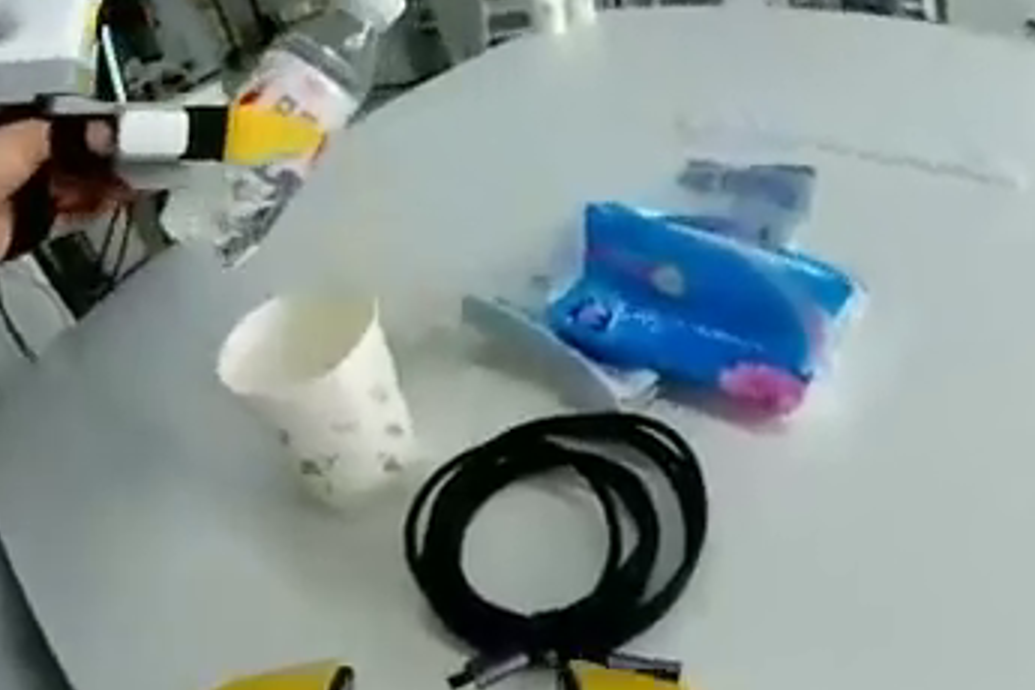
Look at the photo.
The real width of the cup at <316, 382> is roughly 0.05 m.
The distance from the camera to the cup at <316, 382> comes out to 0.21 m.
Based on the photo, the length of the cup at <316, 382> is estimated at 0.09 m.
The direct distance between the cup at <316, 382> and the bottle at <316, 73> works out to 0.17 m.
